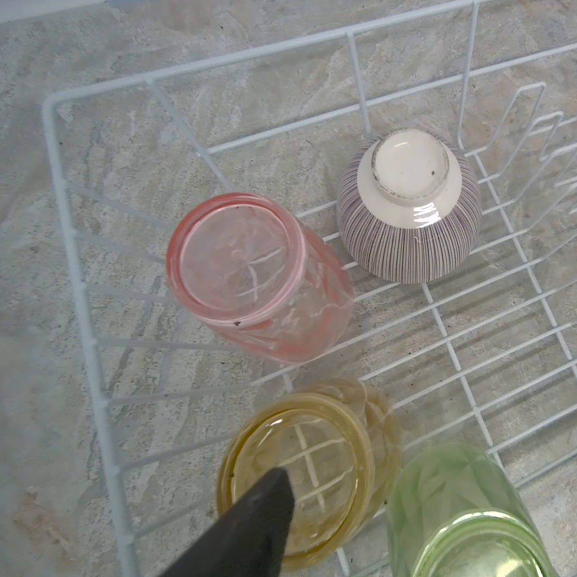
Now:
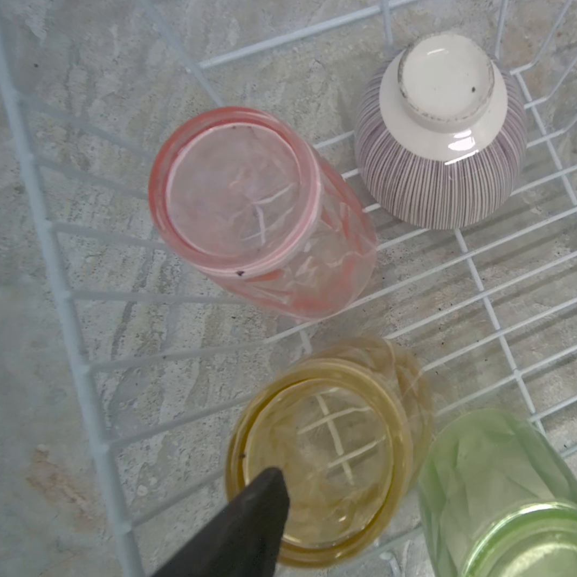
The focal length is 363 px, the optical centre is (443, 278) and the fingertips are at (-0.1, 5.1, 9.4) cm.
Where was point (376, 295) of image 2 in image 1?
[352, 341]
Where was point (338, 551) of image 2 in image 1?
[309, 556]
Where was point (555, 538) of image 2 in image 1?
[489, 539]
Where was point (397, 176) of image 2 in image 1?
[371, 240]
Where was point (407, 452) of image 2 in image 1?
[370, 475]
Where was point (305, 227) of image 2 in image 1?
[292, 285]
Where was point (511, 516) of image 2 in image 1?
[453, 522]
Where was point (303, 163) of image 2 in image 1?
[291, 234]
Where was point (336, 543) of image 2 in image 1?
[307, 550]
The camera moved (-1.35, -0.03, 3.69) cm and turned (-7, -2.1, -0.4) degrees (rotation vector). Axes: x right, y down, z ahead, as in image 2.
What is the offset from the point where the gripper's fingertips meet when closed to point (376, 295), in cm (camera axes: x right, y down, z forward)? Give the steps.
Same point in image 1: (352, 341)
Lens distortion: small
With the camera's turn undone = (352, 341) rotated by (7, 2.1, 0.4) degrees = (367, 295)
Shift in x = 367 - 376 = -9 px, too small to triangulate
Depth ≈ 22.4 cm
Right of the camera = (x - centre x) × depth / focal length = (376 - 443) × 22.4 / 363 = -4.1 cm
Down from the camera = (y - centre y) × depth / focal length = (295 - 278) × 22.4 / 363 = 1.0 cm
Offset = (right, down, depth) - fingertips = (-4.1, 1.0, 22.4) - (-0.1, 5.1, 9.4) = (-4.0, -4.1, 13.0) cm
Is that point where the fingertips would close? no
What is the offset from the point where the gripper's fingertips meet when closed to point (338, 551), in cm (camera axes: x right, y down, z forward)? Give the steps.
Same point in image 1: (309, 556)
Lens distortion: small
With the camera's turn undone = (309, 556) rotated by (7, 2.1, 0.4) degrees = (332, 488)
Shift in y = 488 - 551 = -63 px
Pixels from centre = 488 - 278 = 210 px
Depth = (focal length × move down - pixels from centre × move ahead) / shift = (363 × (-0.03) - 210 × 3.69) / (-63) = (-10.89 - 774.9) / (-63) = -785.79 / (-63) = 12.5 cm
Right of the camera ≈ -3.6 cm
Down from the camera ≈ 8.8 cm
Offset = (right, down, depth) - fingertips = (-3.6, 8.8, 12.5) - (-0.1, 5.1, 9.4) = (-3.5, 3.7, 3.1) cm
Is that point where the fingertips would close? no
